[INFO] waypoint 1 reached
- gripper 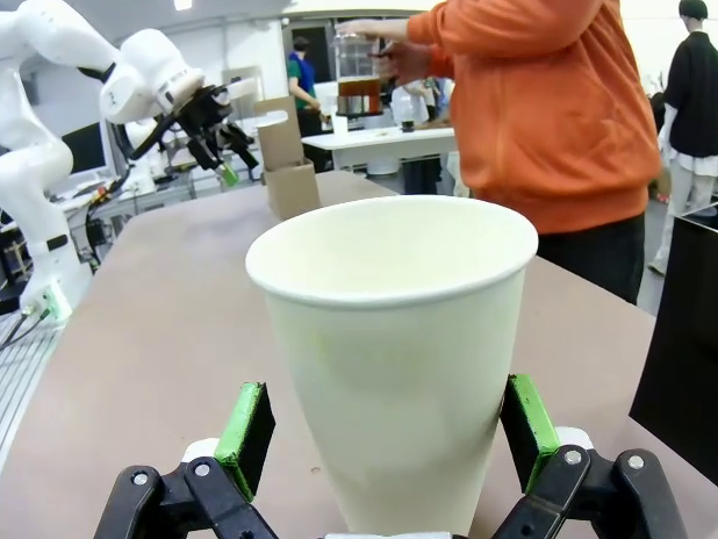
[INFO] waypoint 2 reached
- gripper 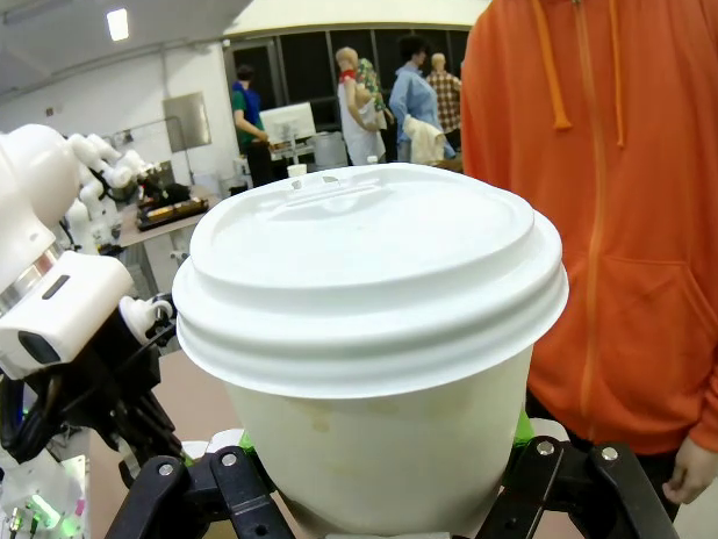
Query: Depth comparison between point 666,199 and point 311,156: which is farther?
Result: Given point 666,199 and point 311,156, the farther one from the lens is point 311,156.
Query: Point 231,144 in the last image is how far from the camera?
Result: As far as I can tell, point 231,144 in the last image is 604.2 cm from the camera.
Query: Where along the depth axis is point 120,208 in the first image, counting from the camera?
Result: Relative to the camera, point 120,208 in the first image sits at a depth of 206.1 cm.
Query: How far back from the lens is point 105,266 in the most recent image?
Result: The distance from the camera to point 105,266 in the most recent image is 20.3 cm.
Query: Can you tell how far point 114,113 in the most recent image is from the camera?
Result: Point 114,113 in the most recent image appears at a camera distance of 504.9 cm.
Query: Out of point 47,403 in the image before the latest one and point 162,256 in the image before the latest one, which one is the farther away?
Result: Out of point 47,403 in the image before the latest one and point 162,256 in the image before the latest one, the one further from the camera is point 162,256 in the image before the latest one.
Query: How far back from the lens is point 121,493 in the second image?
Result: Point 121,493 in the second image has a depth from the camera of 52.6 cm.
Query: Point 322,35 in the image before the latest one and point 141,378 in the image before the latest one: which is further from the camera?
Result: When point 322,35 in the image before the latest one and point 141,378 in the image before the latest one are compared by camera distance, the farther is point 322,35 in the image before the latest one.
